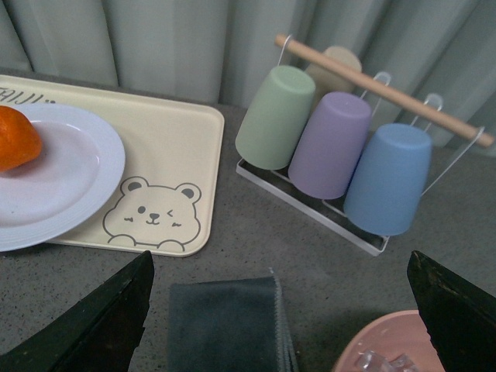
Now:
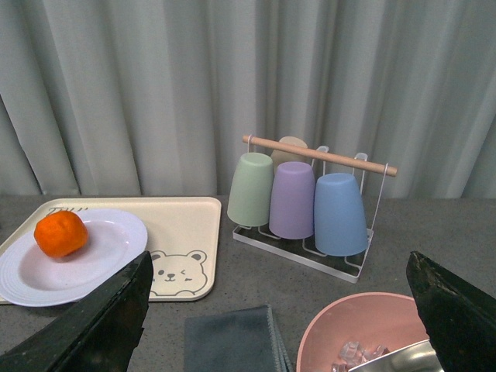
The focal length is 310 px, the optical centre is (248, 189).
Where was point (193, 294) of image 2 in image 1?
[181, 248]
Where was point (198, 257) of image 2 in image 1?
[191, 194]
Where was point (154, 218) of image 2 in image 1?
[135, 125]
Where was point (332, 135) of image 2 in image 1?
[385, 49]
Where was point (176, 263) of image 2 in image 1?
[161, 199]
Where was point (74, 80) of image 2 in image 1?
out of view
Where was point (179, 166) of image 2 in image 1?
[173, 57]
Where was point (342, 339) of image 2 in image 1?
[367, 350]
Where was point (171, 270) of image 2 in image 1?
[155, 209]
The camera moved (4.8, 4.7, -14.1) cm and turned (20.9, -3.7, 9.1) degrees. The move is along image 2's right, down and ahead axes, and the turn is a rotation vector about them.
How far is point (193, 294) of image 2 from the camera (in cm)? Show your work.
Same point in image 1: (181, 248)
Lens distortion: small
Without the rotation = (181, 248) rotated by (-20.9, 3.7, -9.1) degrees = (214, 389)
Disparity in y = 389 - 294 = 95 px
Pixels from centre = 389 - 189 = 200 px
Depth = (focal length * move down - pixels from centre * move ahead) / disparity = (310 * 4.7 - 200 * (-14.1)) / 95 = (1457 - (-2820)) / 95 = 4277 / 95 = 45.0 cm
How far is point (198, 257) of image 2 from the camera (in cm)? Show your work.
Same point in image 1: (191, 194)
Lens distortion: small
Without the rotation = (191, 194) rotated by (-20.9, 3.7, -9.1) degrees = (219, 320)
Disparity in y = 320 - 257 = 63 px
Pixels from centre = 320 - 189 = 131 px
Depth = (focal length * move down - pixels from centre * move ahead) / disparity = (310 * 4.7 - 131 * (-14.1)) / 63 = (1457 - (-1847.1)) / 63 = 3304.1 / 63 = 52.4 cm
